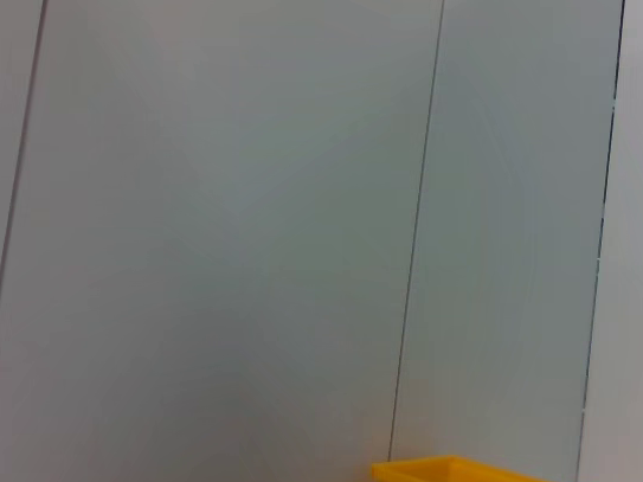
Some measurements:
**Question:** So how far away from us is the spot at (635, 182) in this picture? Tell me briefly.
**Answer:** I'd estimate 1027 mm.

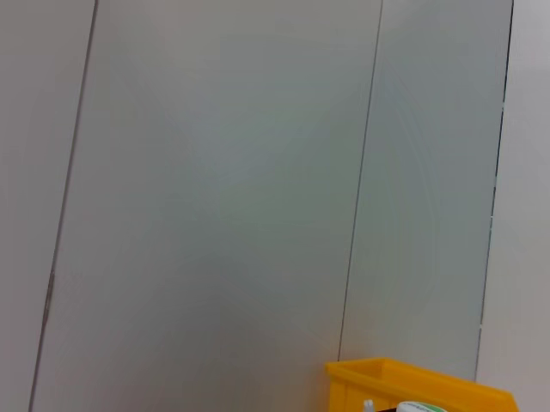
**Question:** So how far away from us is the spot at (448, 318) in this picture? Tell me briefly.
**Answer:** I'd estimate 935 mm.

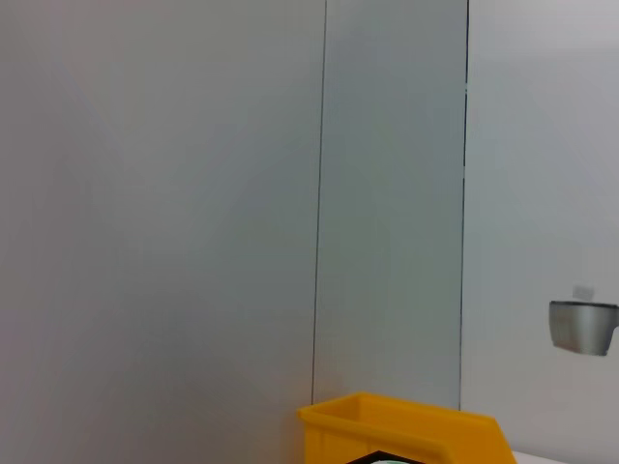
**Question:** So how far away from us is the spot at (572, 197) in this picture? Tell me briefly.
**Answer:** I'd estimate 972 mm.

